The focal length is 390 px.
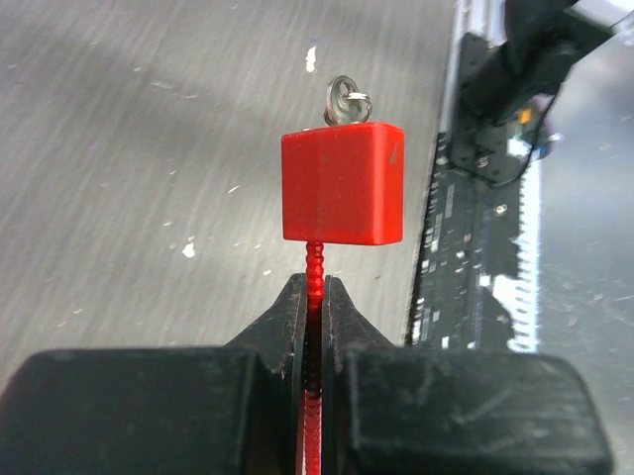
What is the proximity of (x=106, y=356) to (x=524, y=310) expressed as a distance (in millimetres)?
411

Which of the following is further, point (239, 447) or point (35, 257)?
point (35, 257)

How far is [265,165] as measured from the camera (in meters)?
0.345

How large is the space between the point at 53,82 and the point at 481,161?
406 millimetres

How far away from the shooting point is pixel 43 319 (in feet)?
0.850

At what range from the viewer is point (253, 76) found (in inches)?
14.60

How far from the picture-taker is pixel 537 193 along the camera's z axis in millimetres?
432

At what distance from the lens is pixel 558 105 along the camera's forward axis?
0.493m

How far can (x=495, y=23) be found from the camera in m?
0.512

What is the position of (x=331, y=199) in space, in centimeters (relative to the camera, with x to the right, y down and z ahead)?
(0.4, -1.0, 10.0)

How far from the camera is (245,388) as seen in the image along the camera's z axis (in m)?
0.036

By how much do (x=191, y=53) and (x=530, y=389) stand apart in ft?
1.305

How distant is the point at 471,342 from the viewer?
34.8 cm

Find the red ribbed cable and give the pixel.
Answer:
(314,259)

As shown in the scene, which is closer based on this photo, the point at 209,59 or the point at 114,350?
the point at 114,350

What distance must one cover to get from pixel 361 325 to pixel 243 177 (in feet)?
0.859

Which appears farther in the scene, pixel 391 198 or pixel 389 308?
pixel 389 308

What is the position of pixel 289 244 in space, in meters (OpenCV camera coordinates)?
(-0.023, 0.005, 0.329)
